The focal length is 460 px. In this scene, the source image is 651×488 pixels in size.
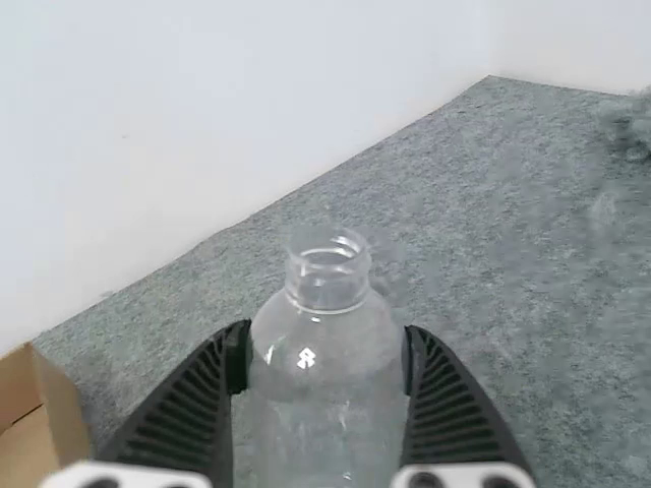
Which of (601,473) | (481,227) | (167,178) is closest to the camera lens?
(601,473)

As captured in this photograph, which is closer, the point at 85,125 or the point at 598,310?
the point at 598,310

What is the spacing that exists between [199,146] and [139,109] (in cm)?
6.4

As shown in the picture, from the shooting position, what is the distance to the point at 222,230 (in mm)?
506

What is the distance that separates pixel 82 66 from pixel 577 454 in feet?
1.48

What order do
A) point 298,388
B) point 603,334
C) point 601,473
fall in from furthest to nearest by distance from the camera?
point 603,334, point 601,473, point 298,388

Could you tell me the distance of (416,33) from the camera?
527mm

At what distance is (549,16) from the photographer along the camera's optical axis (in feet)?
1.60

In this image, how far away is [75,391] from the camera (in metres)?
0.36

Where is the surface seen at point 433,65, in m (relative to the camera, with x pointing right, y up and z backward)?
(0.119, 0.216, -0.555)

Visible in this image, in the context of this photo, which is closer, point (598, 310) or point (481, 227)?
point (598, 310)

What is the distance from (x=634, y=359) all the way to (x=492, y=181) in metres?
0.21

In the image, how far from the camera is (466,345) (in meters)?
0.29

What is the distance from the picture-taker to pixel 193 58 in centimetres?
43.0

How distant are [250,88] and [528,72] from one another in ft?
1.09

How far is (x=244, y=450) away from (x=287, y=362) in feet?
0.54

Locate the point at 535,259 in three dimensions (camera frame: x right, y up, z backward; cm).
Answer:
(14.1, -1.1, -32.4)

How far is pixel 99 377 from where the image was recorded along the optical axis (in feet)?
1.23

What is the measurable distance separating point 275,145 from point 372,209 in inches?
5.44

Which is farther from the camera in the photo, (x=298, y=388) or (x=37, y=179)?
(x=37, y=179)

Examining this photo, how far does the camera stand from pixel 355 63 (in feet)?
1.66

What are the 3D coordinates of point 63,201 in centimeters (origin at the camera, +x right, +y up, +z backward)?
(-25.0, 4.0, -42.5)

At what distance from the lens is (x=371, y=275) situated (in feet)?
1.20
